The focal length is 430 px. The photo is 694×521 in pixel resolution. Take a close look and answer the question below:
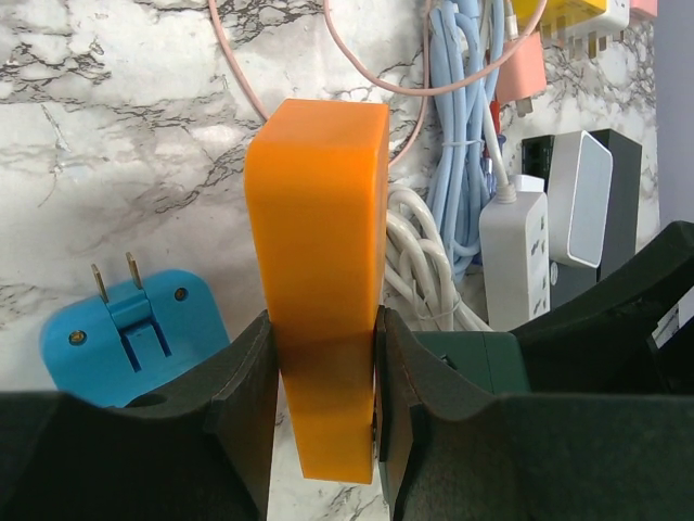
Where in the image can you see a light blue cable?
(461,130)

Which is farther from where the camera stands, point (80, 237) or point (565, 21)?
point (565, 21)

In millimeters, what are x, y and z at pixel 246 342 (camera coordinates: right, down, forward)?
(-27, 20, 111)

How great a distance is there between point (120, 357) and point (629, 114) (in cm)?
60.5

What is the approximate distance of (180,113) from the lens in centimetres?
18.7

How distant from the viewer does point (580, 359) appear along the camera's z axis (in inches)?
7.52

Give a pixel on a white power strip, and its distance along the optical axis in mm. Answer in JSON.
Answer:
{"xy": [510, 255], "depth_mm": 281}

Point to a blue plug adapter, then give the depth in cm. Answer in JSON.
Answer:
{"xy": [131, 327], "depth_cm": 16.8}

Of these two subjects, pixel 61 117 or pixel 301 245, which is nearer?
pixel 301 245

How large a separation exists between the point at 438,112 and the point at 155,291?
0.212 m

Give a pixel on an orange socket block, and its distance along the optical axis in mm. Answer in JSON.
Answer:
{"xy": [320, 250], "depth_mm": 108}

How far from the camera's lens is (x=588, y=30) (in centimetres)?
35.4

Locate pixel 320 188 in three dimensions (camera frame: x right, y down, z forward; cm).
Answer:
(-0.7, -1.8, 9.8)

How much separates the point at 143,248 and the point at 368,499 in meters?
0.212

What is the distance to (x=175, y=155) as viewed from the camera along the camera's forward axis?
7.35 inches

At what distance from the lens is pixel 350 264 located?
0.111 m

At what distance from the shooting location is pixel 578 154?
33.4 cm

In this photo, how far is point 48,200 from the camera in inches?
6.25

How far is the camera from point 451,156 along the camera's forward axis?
0.899 ft

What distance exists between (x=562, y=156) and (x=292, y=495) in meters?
0.317

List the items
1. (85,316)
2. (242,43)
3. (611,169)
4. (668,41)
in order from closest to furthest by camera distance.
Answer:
(85,316), (242,43), (611,169), (668,41)
